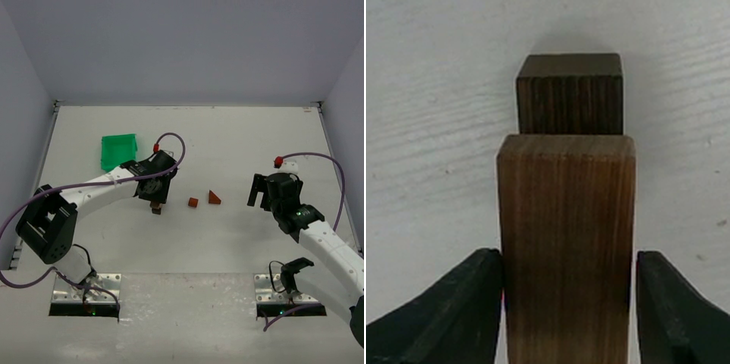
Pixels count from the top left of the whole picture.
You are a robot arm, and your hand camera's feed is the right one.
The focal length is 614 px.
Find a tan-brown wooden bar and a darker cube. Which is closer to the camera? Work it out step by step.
Tan-brown wooden bar: at (567, 218), depth ≈ 13.8 cm
Darker cube: at (570, 98), depth ≈ 16.9 cm
Comparison: 13.8 < 16.9
Closer to the camera: tan-brown wooden bar
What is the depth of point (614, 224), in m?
0.138
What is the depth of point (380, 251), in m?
0.224
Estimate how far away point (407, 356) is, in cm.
8.1
